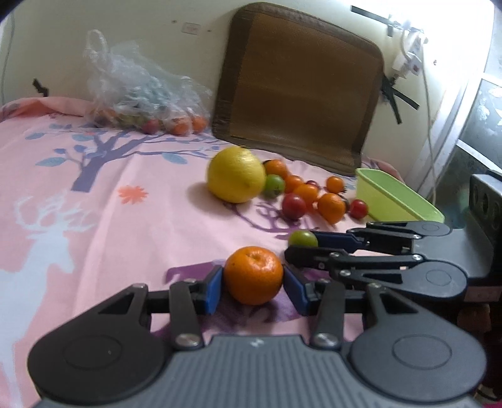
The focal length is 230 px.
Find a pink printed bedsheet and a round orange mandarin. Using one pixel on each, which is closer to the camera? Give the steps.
Pink printed bedsheet: at (132, 226), depth ≈ 17.4 cm
Round orange mandarin: at (253, 275), depth ≈ 12.8 cm
Comparison: 12.8 < 17.4
Closer to the camera: round orange mandarin
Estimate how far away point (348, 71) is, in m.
0.426
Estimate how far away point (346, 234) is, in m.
0.197
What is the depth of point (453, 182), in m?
0.541
